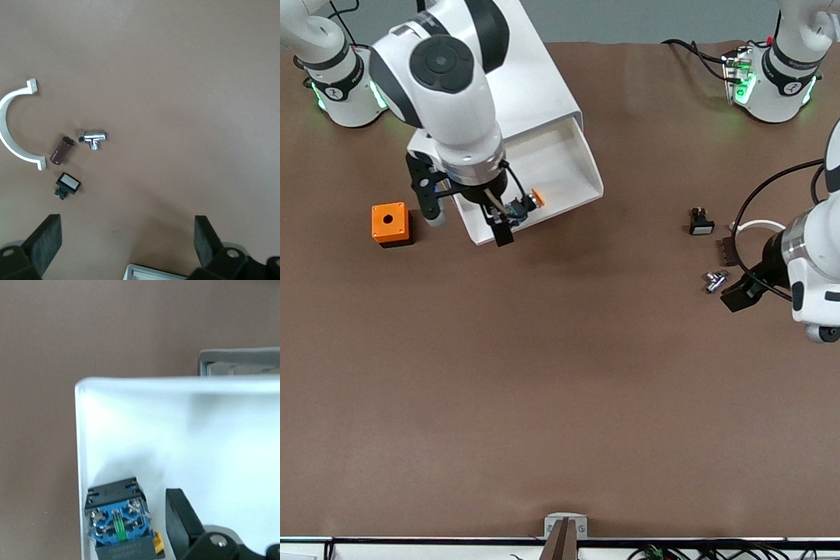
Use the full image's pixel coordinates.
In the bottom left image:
Along the gripper's pointing direction, how far is the fingertip plane from the button near [120, 525]?
Answer:
0.6 centimeters
Find the gripper displacement, left-right and up-down in the camera view, that aligns it with the button near [120, 525].
Answer:
2.6 centimeters to the right and 2.1 centimeters down
